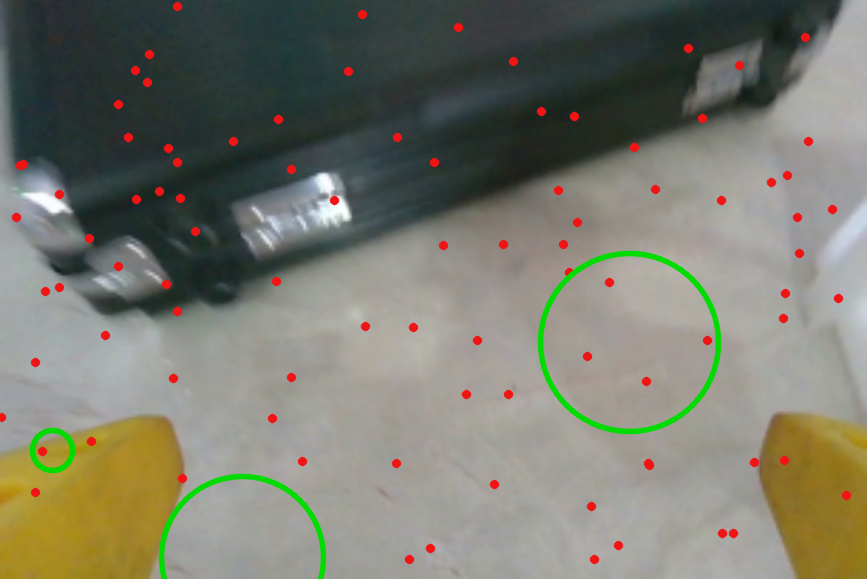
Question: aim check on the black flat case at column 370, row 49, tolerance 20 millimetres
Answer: No.

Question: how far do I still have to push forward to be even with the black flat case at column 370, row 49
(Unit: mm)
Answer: 113

